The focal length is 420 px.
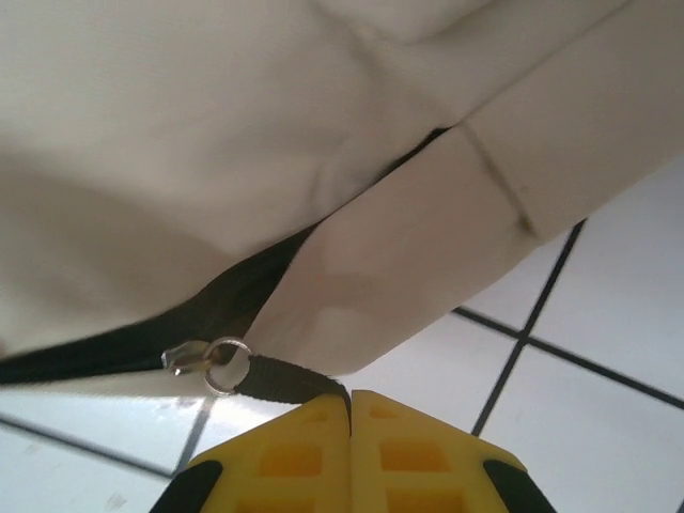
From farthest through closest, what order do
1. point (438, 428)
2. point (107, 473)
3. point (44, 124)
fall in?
point (107, 473) → point (44, 124) → point (438, 428)

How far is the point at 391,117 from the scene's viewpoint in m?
0.15

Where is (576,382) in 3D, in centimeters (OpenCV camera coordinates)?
(9.2, 4.7, 16.4)

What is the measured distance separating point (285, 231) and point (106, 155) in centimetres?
6.3

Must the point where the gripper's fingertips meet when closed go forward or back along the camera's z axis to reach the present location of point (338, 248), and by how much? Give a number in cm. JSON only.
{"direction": "forward", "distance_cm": 5.5}

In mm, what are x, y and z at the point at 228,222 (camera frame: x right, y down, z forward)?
(-39, -13, 144)

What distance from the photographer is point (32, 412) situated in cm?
14.8

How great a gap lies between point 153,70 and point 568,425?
198mm

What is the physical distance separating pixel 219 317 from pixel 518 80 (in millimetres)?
133

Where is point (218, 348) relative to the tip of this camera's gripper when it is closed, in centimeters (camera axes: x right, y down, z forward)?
(-4.3, -0.5, 4.6)

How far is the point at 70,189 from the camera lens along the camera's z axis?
13.8 centimetres

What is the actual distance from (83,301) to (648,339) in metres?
0.21

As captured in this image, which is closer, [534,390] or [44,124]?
[44,124]

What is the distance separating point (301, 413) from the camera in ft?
0.26

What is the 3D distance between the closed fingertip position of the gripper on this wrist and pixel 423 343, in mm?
70

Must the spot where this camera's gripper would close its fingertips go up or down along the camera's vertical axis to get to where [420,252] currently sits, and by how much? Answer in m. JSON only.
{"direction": "up", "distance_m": 0.037}

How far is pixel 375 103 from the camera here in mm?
144

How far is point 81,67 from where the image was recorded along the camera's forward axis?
0.427 ft

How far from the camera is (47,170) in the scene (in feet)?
0.44

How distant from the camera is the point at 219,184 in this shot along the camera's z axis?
0.14 m

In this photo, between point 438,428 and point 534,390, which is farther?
point 534,390

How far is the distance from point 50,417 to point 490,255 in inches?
6.65

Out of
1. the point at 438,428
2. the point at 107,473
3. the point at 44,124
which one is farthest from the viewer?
the point at 107,473

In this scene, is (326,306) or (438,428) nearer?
(438,428)

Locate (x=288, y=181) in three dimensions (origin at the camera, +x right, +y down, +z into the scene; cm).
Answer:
(-1.8, -2.7, 14.4)

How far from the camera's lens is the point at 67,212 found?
0.14 m

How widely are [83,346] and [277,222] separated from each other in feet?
0.25
